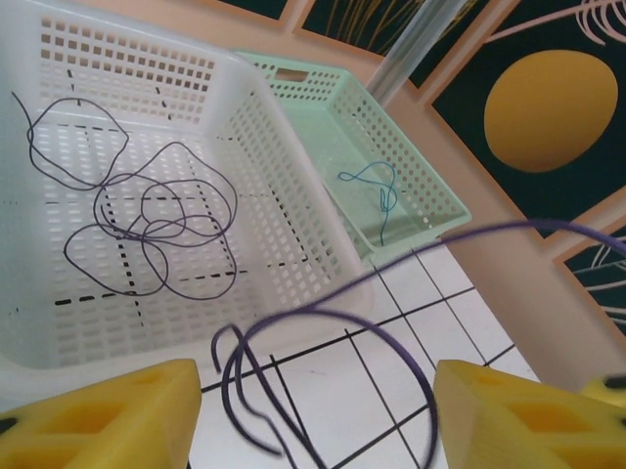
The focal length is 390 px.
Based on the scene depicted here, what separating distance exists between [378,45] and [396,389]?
1.914ft

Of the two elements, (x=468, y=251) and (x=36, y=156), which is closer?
(x=36, y=156)

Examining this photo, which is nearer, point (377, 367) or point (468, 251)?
point (377, 367)

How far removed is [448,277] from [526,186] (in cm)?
19.1

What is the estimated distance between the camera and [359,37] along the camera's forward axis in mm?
659

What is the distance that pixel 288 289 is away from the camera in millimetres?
390

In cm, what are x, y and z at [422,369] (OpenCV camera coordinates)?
(12.8, 15.4, 44.6)

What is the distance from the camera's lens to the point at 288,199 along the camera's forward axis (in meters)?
0.395

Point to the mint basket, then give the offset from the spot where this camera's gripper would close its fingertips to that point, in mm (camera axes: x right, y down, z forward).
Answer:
(430,195), offset (185, -98, 508)

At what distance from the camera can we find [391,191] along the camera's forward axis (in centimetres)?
64.2

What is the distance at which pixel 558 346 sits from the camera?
0.580m

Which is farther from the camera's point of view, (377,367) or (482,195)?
(482,195)

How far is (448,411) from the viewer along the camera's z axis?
0.086m

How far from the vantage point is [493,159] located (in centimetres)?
63.5

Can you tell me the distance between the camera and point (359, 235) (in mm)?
402

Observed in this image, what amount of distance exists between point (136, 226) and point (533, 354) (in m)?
0.603

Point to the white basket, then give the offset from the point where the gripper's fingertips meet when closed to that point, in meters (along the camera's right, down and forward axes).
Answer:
(293,195), offset (-0.019, -0.075, 0.295)

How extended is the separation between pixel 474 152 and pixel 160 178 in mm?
509

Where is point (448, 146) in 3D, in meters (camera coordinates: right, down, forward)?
(0.246, -0.163, 0.691)
